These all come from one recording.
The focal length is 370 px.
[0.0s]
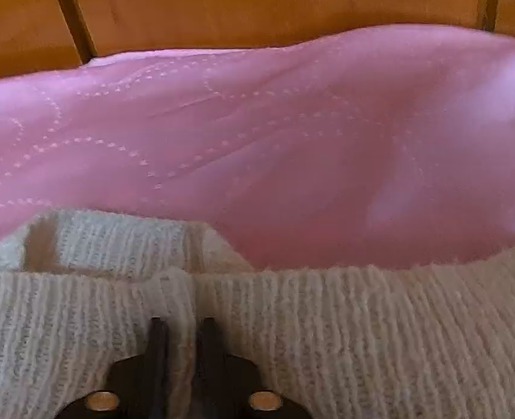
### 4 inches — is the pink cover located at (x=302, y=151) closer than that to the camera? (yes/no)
No.

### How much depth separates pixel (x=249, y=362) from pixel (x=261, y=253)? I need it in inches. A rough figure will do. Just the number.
2

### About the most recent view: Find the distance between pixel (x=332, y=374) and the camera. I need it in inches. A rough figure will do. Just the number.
4

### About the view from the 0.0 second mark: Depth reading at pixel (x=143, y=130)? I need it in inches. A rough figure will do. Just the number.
8

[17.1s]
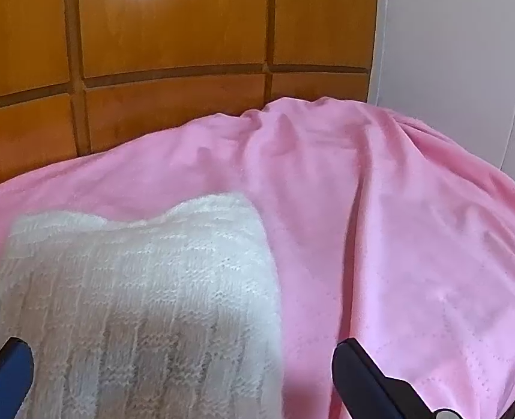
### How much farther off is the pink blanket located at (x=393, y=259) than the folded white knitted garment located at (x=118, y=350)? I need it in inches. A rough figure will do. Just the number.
8

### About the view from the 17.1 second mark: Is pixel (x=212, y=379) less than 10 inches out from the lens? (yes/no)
Yes.

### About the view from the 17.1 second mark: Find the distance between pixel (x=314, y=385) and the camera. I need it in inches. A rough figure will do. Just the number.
10

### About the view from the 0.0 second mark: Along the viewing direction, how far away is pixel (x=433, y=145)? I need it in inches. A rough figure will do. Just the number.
7

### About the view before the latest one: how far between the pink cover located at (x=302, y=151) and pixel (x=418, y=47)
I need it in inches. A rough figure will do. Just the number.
6

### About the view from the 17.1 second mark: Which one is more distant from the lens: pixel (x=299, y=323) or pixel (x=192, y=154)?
pixel (x=192, y=154)

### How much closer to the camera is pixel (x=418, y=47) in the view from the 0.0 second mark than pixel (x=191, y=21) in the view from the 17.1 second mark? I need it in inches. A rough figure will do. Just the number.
13

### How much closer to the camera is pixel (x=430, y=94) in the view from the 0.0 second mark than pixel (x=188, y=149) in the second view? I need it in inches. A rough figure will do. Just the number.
14

